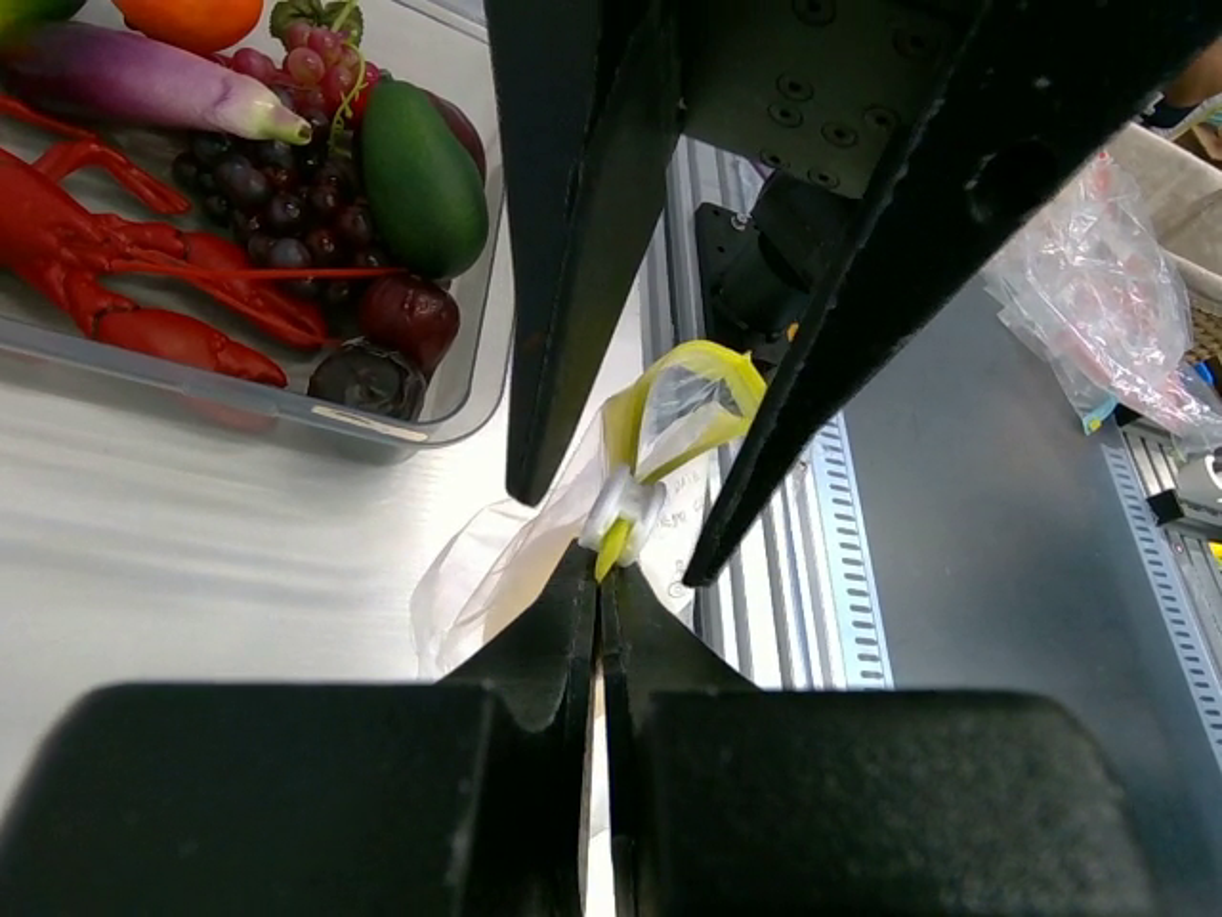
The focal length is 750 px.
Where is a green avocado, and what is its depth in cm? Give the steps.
Position in the image: (422, 176)
Edges: (398, 81), (446, 276)
Apparent span = √((446 − 398)² + (276 − 81)²) = 201 px
Real span ≈ 9.8 cm
Distance = focal length × real span / apparent span = 750 × 9.8 / 201 = 36.6 cm
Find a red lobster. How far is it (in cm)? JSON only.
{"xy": [58, 247], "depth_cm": 33.4}
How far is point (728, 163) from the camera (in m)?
0.662
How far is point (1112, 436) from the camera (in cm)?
74.4
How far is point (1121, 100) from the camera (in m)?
0.068
